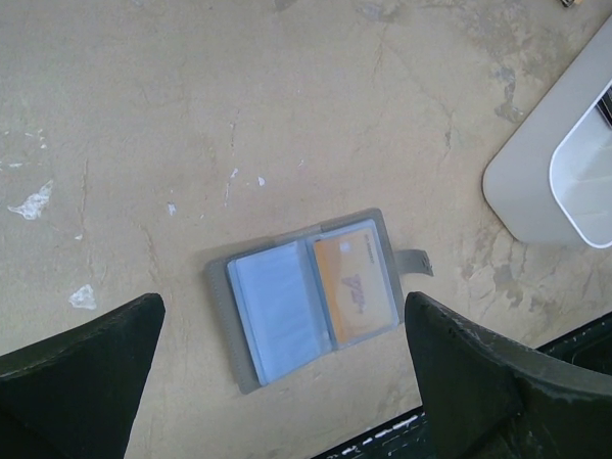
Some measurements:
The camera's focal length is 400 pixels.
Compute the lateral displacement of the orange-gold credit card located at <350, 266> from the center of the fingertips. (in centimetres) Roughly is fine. 5 centimetres to the right, roughly.
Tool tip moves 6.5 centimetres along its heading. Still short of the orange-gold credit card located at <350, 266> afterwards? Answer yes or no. Yes.
